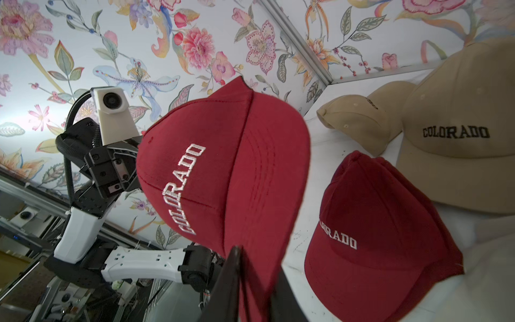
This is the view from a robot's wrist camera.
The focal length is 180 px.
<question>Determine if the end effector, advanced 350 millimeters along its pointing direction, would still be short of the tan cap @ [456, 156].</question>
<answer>Nope.</answer>
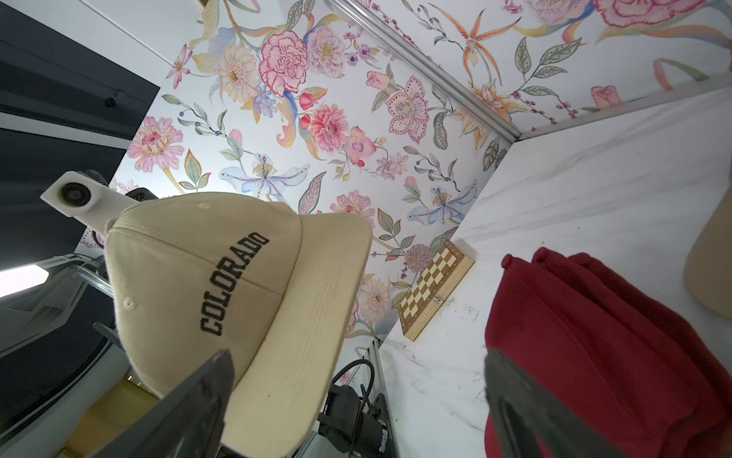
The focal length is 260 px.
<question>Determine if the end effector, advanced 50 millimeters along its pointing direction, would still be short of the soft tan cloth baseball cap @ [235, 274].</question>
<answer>Yep.</answer>
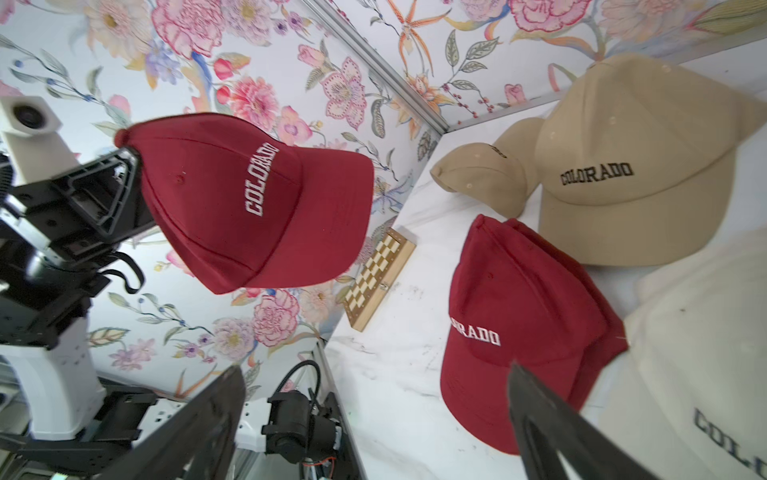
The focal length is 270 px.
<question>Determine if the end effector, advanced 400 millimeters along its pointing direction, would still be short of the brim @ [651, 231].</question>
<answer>Nope.</answer>
